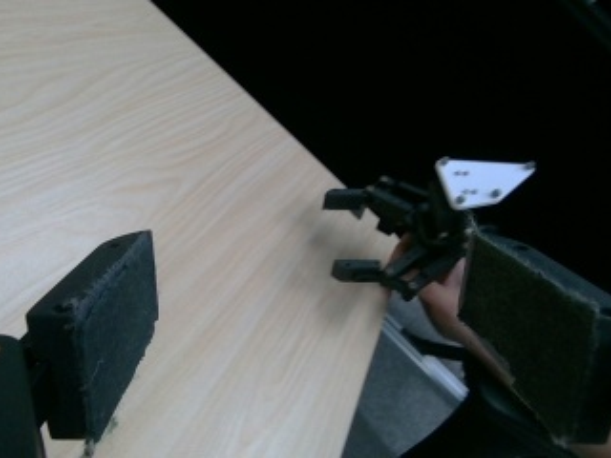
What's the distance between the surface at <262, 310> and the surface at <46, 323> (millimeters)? 281 mm
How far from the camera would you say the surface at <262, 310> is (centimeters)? 33.5 cm
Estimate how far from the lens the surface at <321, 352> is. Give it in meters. 0.350 m
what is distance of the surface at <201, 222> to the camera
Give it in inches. 13.8 in
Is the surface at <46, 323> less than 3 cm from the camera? nope
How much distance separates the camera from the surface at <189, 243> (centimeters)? 32.9 cm
